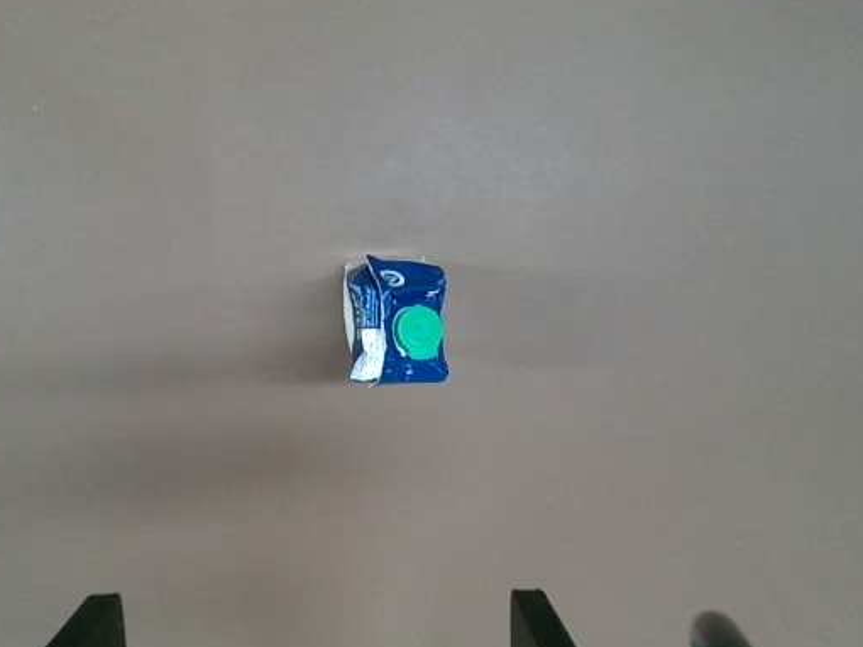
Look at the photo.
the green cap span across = 3.1 cm.
